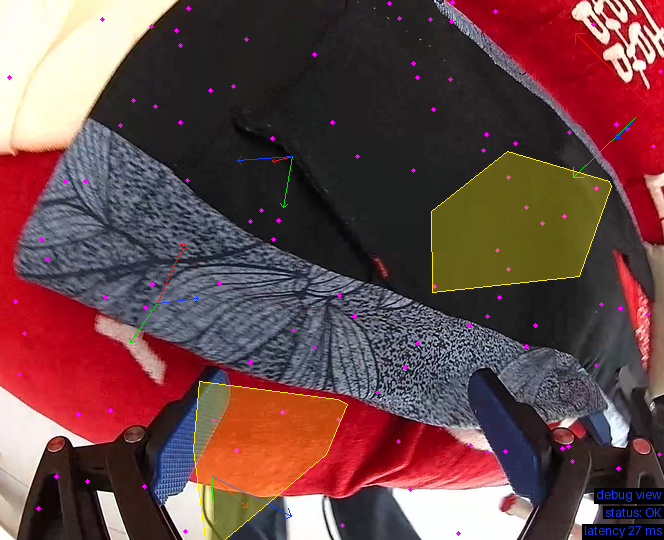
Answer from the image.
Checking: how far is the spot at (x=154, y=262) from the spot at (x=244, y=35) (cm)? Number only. 9.8
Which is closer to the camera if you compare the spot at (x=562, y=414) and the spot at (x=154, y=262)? spot at (x=154, y=262)
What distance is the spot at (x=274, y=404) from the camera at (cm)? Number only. 12.4
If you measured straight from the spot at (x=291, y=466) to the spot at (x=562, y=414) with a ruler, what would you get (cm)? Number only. 17.0
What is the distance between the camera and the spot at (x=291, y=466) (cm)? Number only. 13.3
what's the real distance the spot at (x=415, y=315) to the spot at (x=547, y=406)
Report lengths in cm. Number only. 11.6
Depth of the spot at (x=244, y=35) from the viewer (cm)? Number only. 10.0
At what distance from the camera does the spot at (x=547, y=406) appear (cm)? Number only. 14.4
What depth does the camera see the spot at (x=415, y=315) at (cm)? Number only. 12.8
